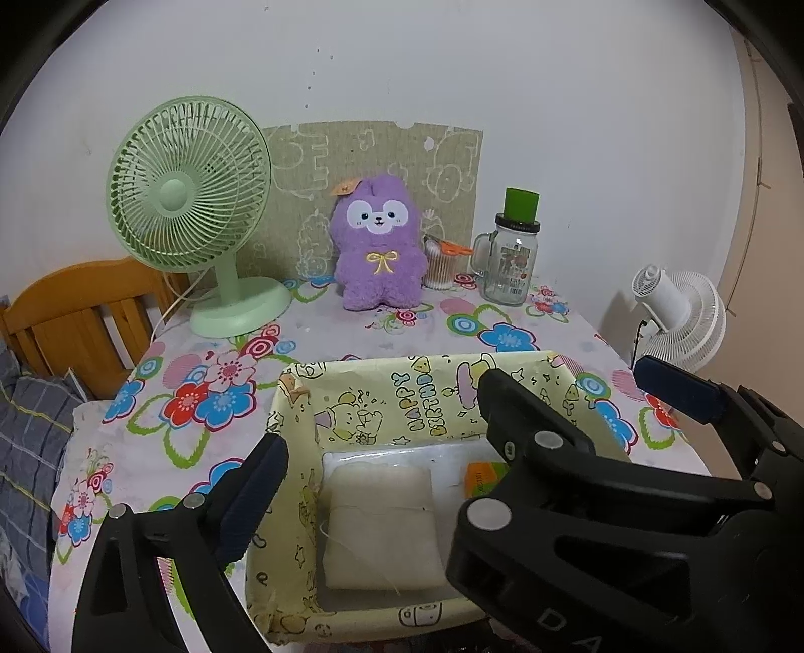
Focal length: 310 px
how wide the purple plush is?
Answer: Approx. 123 mm
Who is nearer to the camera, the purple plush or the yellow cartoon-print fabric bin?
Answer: The yellow cartoon-print fabric bin
